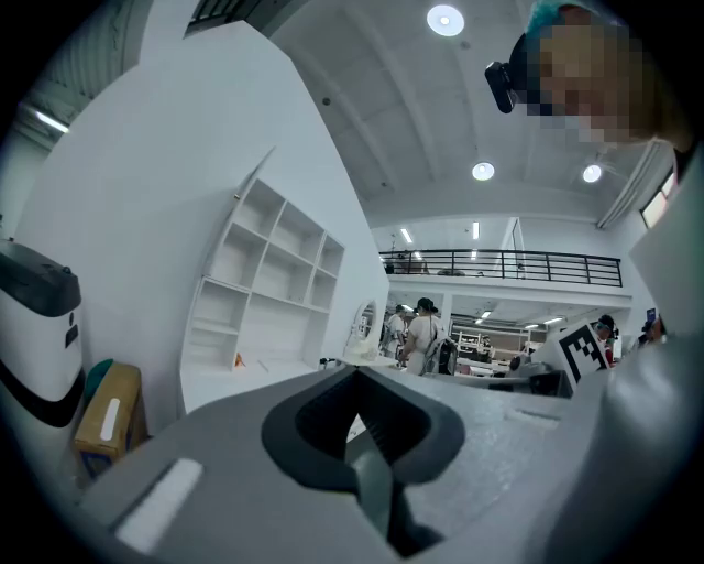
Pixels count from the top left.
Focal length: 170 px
Pixel 380,209 sits 5.10 meters from the camera.
Of pixel 364,293 and pixel 253,332, the lower depth value goes to pixel 253,332.
The range from the camera to pixel 462,166 is 3.56 meters.
